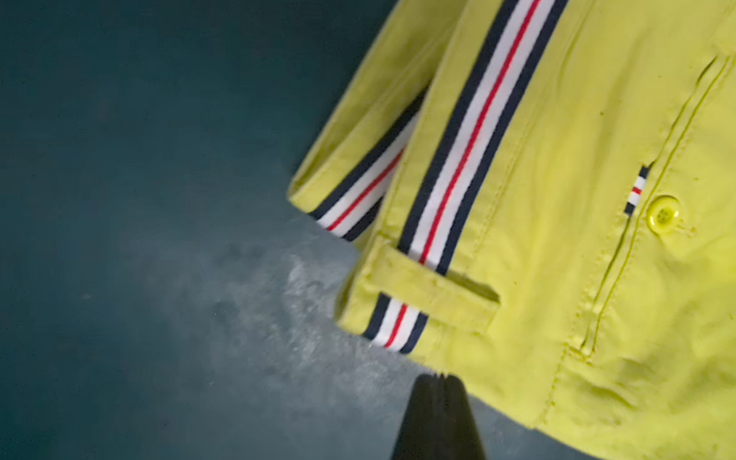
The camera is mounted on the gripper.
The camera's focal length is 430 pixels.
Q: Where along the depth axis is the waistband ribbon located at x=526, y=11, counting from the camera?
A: Around 0.132 metres.
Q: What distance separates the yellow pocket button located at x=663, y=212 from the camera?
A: Around 0.162 metres.
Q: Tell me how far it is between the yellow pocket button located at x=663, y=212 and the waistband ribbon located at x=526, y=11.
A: Around 0.099 metres.
